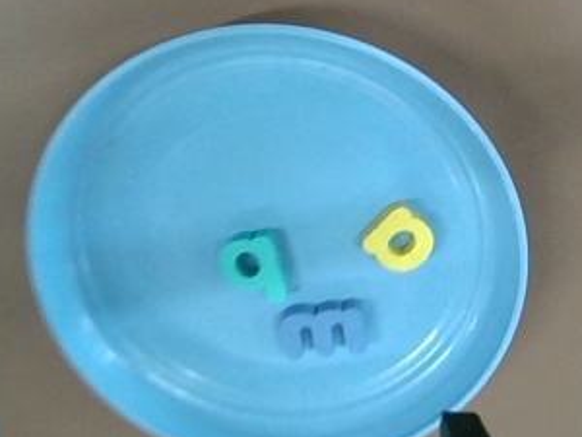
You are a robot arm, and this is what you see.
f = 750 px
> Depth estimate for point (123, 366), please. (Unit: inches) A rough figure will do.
roughly 13 inches
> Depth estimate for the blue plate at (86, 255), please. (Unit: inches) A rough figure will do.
roughly 13 inches
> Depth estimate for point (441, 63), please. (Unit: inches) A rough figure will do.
roughly 11 inches
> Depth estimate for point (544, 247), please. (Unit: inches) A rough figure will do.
roughly 12 inches
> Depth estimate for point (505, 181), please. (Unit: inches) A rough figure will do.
roughly 11 inches
